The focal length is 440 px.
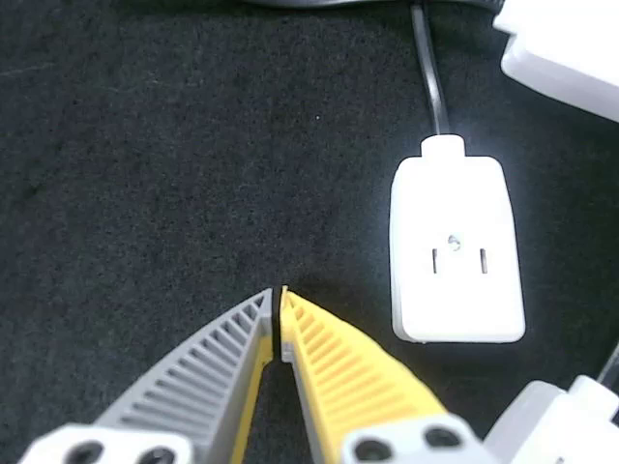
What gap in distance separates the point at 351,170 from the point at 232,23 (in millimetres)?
60

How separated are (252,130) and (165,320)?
2.52 inches

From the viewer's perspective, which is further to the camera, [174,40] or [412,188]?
[174,40]

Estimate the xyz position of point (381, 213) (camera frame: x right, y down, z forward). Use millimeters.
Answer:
(25, -4, 135)

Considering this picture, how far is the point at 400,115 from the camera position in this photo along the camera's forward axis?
0.136m

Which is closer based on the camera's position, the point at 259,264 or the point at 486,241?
the point at 486,241

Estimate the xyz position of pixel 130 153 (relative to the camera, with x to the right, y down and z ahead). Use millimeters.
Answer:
(-53, -23, 138)

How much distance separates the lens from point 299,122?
5.39 inches

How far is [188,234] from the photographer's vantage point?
13.6cm

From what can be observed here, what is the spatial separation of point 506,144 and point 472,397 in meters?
0.077

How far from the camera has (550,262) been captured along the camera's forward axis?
0.133 metres

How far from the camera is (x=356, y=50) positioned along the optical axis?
0.138 metres

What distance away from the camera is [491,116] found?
0.136 m

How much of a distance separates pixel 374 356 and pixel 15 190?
120mm

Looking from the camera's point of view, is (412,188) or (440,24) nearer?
(412,188)

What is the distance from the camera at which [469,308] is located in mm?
108

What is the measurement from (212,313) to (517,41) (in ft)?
0.385

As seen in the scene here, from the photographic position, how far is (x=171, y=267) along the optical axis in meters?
0.135

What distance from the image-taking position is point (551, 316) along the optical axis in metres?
0.132

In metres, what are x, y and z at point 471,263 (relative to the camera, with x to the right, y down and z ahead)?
(0.043, 0.009, 0.111)
